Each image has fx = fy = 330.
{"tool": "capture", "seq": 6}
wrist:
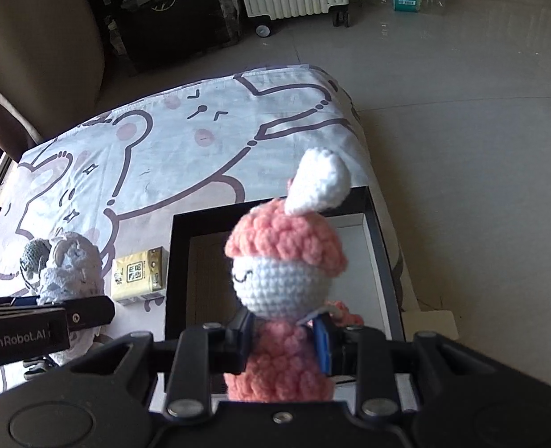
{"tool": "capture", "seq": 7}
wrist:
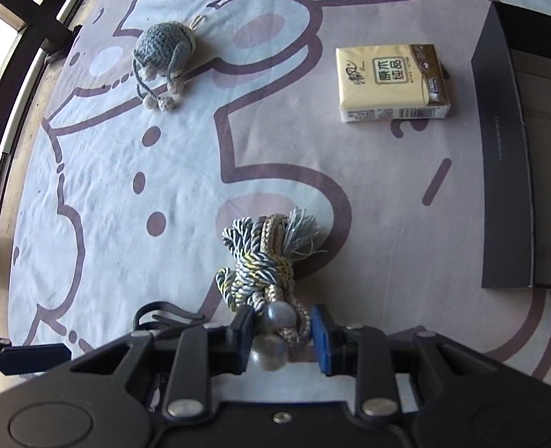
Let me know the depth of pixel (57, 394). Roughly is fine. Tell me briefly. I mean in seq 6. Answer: About 5 centimeters.
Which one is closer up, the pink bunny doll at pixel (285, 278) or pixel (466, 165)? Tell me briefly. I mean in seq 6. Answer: I'd say the pink bunny doll at pixel (285, 278).
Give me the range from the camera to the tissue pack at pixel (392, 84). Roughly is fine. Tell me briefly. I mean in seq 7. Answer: Its depth is about 20 centimeters.
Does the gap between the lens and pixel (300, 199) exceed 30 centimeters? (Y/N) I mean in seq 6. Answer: N
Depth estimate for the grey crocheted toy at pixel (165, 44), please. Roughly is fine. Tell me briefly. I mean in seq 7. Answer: I'd say 25 centimeters.
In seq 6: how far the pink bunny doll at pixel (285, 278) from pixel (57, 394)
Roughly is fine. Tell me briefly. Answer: About 9 centimeters.
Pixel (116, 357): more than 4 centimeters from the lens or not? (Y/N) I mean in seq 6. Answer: Y
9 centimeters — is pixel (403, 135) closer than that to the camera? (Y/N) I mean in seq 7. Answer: N
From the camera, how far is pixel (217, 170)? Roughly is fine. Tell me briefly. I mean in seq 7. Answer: Estimated at 25 centimeters.
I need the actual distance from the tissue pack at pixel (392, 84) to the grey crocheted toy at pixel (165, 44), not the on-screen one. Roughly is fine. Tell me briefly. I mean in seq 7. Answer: Looks like 19 centimeters.
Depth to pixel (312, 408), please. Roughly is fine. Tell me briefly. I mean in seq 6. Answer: Its depth is about 6 centimeters.
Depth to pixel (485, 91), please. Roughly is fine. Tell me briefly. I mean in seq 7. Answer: Somewhere near 18 centimeters.
